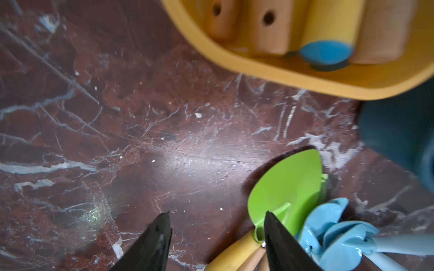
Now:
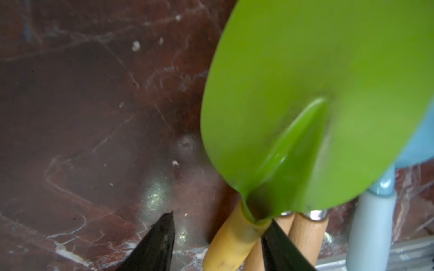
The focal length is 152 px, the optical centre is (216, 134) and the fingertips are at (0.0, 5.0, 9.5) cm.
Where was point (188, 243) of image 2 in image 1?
[197, 259]
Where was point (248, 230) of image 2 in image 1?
[252, 245]
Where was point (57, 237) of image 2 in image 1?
[125, 234]
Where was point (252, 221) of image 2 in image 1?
[256, 241]
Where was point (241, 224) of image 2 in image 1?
[250, 241]
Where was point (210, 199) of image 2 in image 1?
[226, 232]
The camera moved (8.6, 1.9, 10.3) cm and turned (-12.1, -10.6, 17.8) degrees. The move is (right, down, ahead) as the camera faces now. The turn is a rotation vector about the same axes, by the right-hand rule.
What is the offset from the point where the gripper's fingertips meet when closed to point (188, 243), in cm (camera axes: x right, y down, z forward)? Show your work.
In image 1: (197, 259)
Lens distortion: small
Corrected for the turn = (197, 259) rotated by (12.1, 10.6, -17.8) degrees = (255, 210)
Disparity in x = 255 - 188 = 67 px
Pixels from centre = 255 - 216 = 39 px
Depth = (focal length · move right - pixels from centre · move ahead) / disparity = (152 · 8.6 - 39 · 10.3) / 67 = (1307.2 - 401.7) / 67 = 905.5 / 67 = 13.5 cm
Right of the camera ≈ -2.5 cm
Down from the camera ≈ 9.1 cm
From the fingertips = (right, down, depth) - fingertips = (-2.5, 9.1, 13.5) - (0.0, 5.0, 9.5) = (-2.5, 4.1, 4.0) cm
Between the fingers? no
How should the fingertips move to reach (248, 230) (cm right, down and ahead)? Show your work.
In image 1: (252, 245)
Lens distortion: small
Corrected for the turn = (252, 245) rotated by (12.1, 10.6, -17.8) degrees = (304, 189)
Disparity in x = 304 - 248 = 56 px
Pixels from centre = 304 - 216 = 88 px
Depth = (focal length · move right - pixels from centre · move ahead) / disparity = (152 · 8.6 - 88 · 10.3) / 56 = (1307.2 - 906.4) / 56 = 400.8 / 56 = 7.2 cm
Right of the camera ≈ 1.5 cm
Down from the camera ≈ 4.3 cm
From the fingertips = (right, down, depth) - fingertips = (1.5, 4.3, 7.2) - (0.0, 5.0, 9.5) = (1.5, -0.7, -2.3) cm
Between the fingers? maybe
